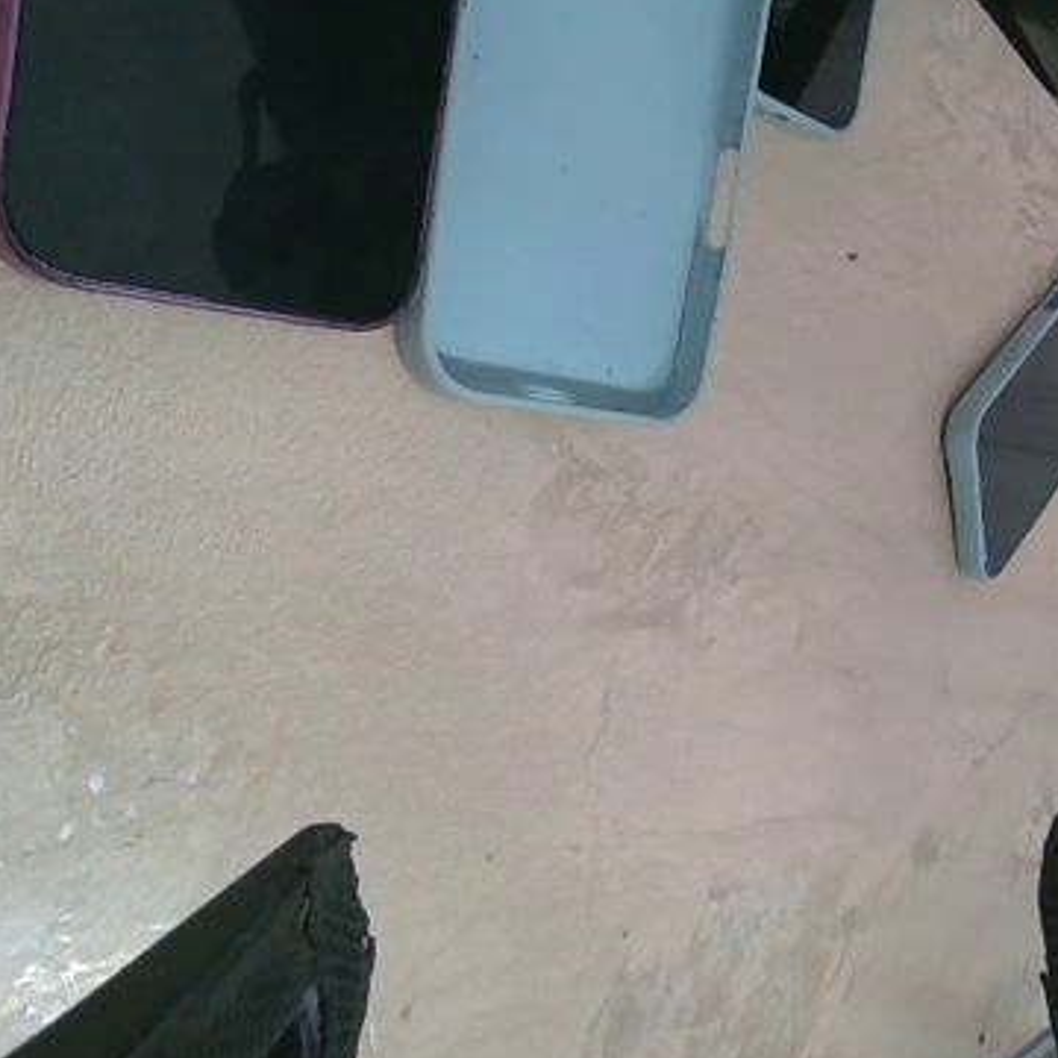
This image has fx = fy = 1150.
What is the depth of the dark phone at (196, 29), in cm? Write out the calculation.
Physical size: about 7.2 cm
Edge pixels: (0, 10), (445, 55)
Size in the image = sqrt((445 - 0)^2 + (55 - 10)^2) = 447 px
Distance = focal length * physical size / size in the image = 1150 * 7.2 / 447 = 18.5 cm
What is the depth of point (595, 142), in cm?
24.3
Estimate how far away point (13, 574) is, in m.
0.165
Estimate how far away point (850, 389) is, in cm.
34.7
